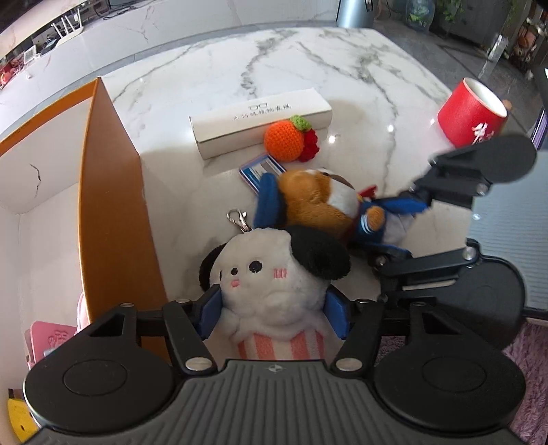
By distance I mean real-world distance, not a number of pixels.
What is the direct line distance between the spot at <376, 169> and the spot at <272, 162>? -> 117mm
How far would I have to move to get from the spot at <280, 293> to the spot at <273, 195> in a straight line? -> 64mm
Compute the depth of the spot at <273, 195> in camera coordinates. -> 160mm
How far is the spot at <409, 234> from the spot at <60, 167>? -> 386mm
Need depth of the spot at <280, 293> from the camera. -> 123mm
